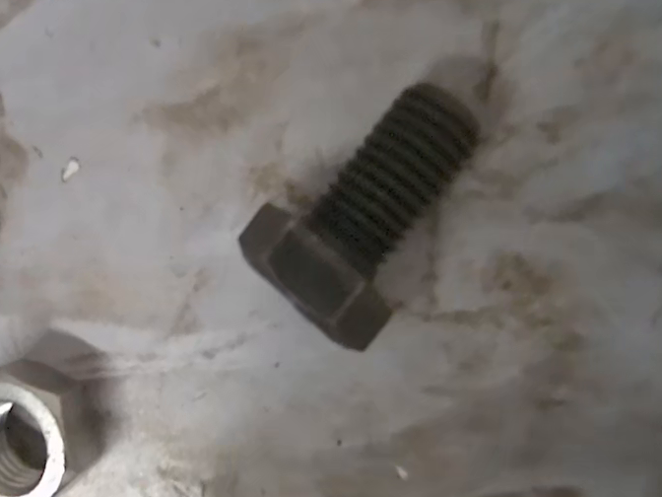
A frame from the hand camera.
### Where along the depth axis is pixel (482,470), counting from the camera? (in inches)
~4.3 inches.

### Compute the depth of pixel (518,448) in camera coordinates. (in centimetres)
~10.9 centimetres.

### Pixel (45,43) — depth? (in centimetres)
~11.5 centimetres.

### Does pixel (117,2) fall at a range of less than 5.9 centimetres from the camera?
No.

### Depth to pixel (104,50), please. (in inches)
~4.5 inches.

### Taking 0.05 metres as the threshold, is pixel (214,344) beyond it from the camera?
Yes.

